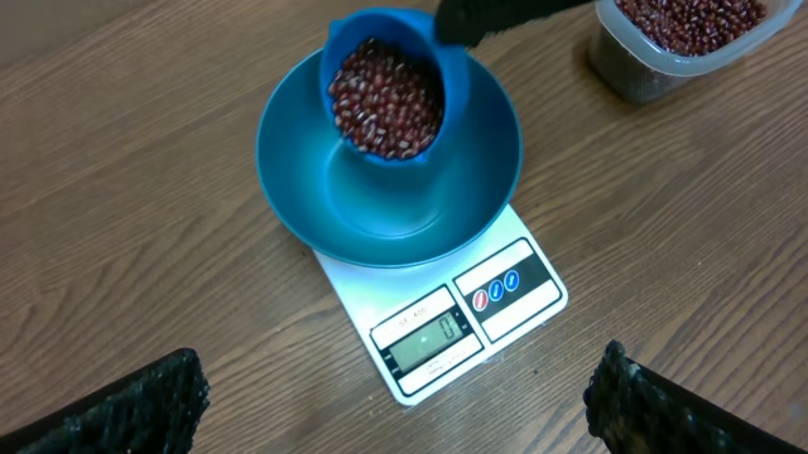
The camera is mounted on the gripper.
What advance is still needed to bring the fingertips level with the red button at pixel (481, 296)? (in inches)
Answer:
~7.3 in
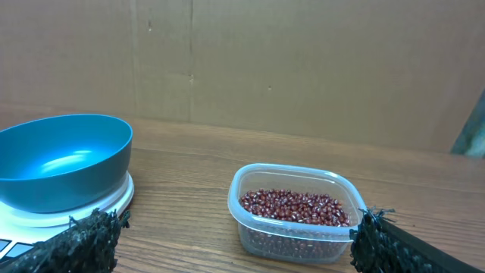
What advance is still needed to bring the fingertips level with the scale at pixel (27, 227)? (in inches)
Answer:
~5.2 in
